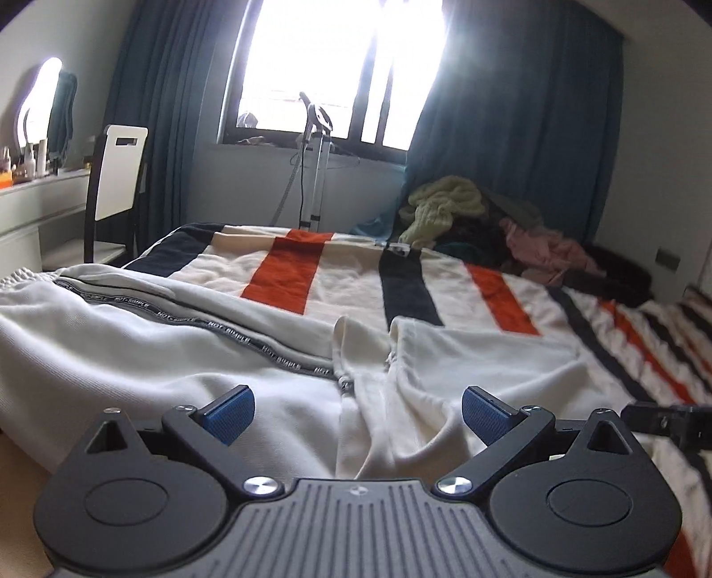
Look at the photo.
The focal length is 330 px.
The spot at column 602, row 342 or the spot at column 153, row 118: which one is farther away from the camera? Answer: spot at column 153, row 118
The spot at column 248, row 92 or the spot at column 288, row 496: which one is farther away from the camera? Answer: spot at column 248, row 92
If I'm looking through this camera, how far away is the spot at column 556, row 133 (m)? Just the number. Answer: 1.61
How far does the camera sit from the spot at column 290, row 102 (m)? Just the number. Answer: 1.69
